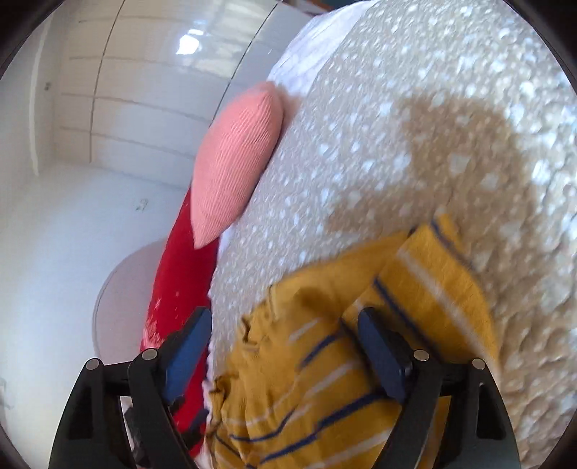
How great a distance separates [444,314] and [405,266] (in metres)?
0.03

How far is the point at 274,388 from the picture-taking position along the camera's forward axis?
16.6 cm

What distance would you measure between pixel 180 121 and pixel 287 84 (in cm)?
160.0

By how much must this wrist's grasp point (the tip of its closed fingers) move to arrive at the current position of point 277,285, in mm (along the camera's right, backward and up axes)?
(-8, -100, -2)

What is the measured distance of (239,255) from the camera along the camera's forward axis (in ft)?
1.49

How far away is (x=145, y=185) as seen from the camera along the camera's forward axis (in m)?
1.97

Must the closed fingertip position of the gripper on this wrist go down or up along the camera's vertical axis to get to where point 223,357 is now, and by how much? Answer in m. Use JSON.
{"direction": "down", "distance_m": 0.199}

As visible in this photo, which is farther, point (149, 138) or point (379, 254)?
point (149, 138)

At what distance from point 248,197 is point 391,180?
39.3 cm

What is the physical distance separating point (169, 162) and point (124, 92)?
3.043 feet

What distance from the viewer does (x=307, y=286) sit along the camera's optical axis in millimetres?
186

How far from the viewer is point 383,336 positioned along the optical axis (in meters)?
0.08

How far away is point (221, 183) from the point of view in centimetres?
43.9

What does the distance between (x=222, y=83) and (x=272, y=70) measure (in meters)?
0.95

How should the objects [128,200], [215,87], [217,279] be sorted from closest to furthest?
[217,279], [215,87], [128,200]

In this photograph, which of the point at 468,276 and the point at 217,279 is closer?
the point at 468,276

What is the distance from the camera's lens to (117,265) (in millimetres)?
1357

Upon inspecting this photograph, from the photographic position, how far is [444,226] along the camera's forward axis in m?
0.09

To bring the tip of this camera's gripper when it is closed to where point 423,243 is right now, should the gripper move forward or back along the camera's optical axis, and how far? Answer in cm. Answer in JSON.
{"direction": "back", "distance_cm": 3.7}

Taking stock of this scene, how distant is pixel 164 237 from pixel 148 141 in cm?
98.1

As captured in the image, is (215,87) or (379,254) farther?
(215,87)

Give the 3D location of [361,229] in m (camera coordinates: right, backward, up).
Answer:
(0.061, -0.169, 0.015)

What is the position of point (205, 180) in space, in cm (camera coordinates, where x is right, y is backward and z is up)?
(-17.9, -46.2, 15.3)

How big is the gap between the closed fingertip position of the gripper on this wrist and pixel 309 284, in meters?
0.06

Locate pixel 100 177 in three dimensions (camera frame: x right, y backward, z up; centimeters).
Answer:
(-195.4, -165.0, 74.6)

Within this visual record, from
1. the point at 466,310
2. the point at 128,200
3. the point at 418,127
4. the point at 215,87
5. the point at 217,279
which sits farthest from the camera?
the point at 128,200

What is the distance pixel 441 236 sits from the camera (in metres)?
0.09
